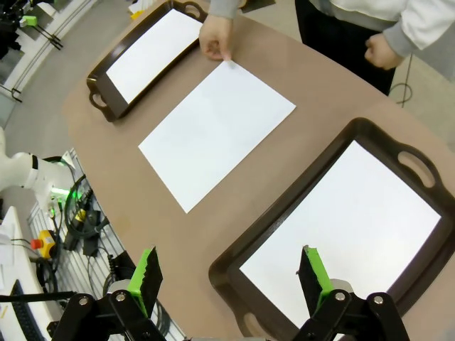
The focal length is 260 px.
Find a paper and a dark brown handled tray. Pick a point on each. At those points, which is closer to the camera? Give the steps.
Paper: at (232, 109), depth ≈ 51.4 cm
Dark brown handled tray: at (104, 97), depth ≈ 66.5 cm
Comparison: 51.4 < 66.5
Closer to the camera: paper
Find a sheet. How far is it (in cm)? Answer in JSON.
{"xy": [141, 63], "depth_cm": 65.0}
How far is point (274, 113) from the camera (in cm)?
48.1
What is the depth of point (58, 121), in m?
2.277
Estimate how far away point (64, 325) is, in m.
0.069
